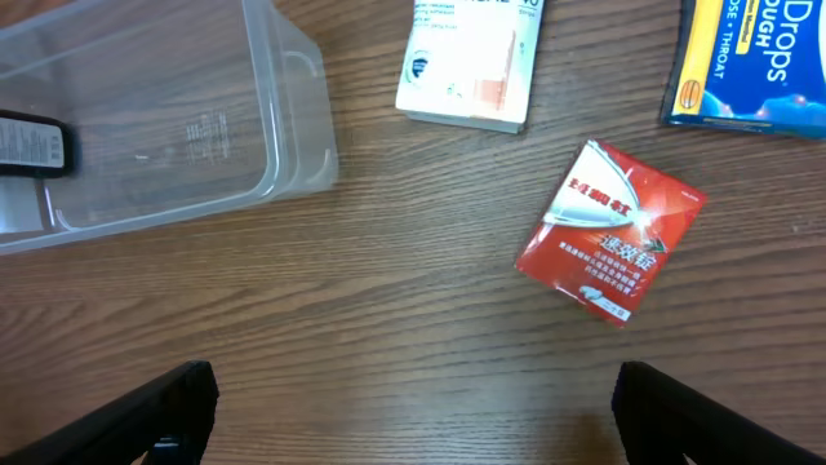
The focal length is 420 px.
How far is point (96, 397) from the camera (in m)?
0.393
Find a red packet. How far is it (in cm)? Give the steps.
Position in the image: (624, 211)
Opposite edges: (573, 296), (648, 166)
Apparent span = √((648 - 573)² + (296 - 166)²) = 150 px
True span ≈ 8.4 cm
Distance = focal length · true span / apparent span = 420 · 8.4 / 150 = 23.5 cm
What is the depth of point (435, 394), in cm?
30.2
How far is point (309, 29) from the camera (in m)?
0.310
